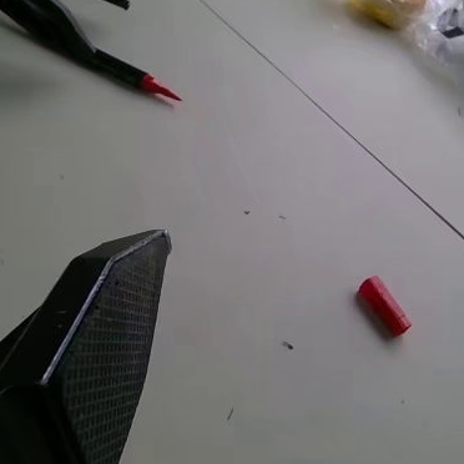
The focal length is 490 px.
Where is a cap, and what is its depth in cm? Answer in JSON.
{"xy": [382, 307], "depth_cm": 25.1}
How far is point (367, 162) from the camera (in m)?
0.354
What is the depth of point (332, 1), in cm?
55.1
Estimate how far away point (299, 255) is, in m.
0.269
